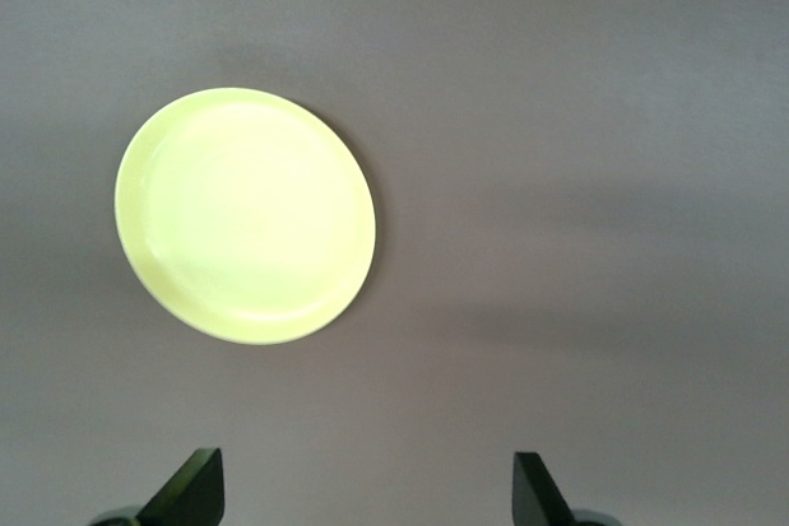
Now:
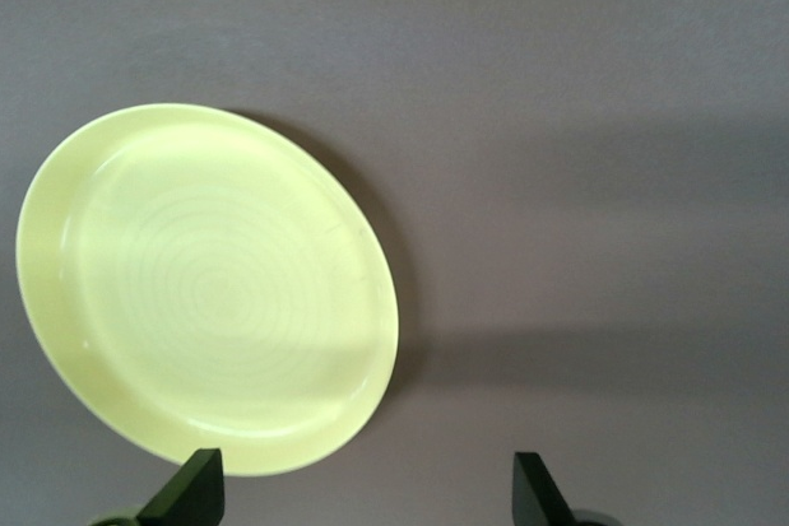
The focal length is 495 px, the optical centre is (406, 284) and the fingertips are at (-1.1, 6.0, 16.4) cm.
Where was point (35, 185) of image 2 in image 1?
[144, 127]
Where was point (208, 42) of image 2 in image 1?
[279, 55]
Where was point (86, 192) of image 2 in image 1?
[173, 136]
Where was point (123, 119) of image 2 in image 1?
[218, 93]
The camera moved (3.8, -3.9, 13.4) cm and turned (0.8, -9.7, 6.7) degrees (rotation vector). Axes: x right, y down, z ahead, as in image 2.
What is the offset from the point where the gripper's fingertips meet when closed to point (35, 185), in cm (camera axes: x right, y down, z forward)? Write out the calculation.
Match in image 1: (144, 127)
Lens distortion: small
With the camera's turn undone = (144, 127) rotated by (-0.8, 9.7, -6.7) degrees = (230, 170)
Disparity in x = 230 - 35 = 195 px
Pixels from centre = 230 - 406 = -176 px
Depth = (focal length × move right - pixels from centre × move ahead) / disparity = (495 × 3.8 - (-176) × 13.4) / 195 = (1881 - (-2358.4)) / 195 = 4239.4 / 195 = 21.7 cm
Right of the camera ≈ -16.5 cm
Down from the camera ≈ -4.4 cm
From the fingertips = (right, down, depth) - fingertips = (-16.5, -4.4, 21.7) - (-1.1, 6.0, 16.4) = (-15.4, -10.4, 5.3) cm
Between the fingers? no
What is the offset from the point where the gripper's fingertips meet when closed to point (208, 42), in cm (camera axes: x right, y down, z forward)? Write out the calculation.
Match in image 1: (279, 55)
Lens distortion: small
With the camera's turn undone = (279, 55) rotated by (-0.8, 9.7, -6.7) degrees = (342, 81)
Disparity in x = 342 - 208 = 134 px
Pixels from centre = 342 - 406 = -64 px
Depth = (focal length × move right - pixels from centre × move ahead) / disparity = (495 × 3.8 - (-64) × 13.4) / 134 = (1881 - (-857.6)) / 134 = 2738.6 / 134 = 20.4 cm
Right of the camera = (x - centre x) × depth / focal length = (208 - 406) × 20.4 / 495 = -8.2 cm
Down from the camera = (y - centre y) × depth / focal length = (42 - 284) × 20.4 / 495 = -10.0 cm
From the fingertips = (right, down, depth) - fingertips = (-8.2, -10.0, 20.4) - (-1.1, 6.0, 16.4) = (-7.1, -16.0, 4.0) cm
Between the fingers? no
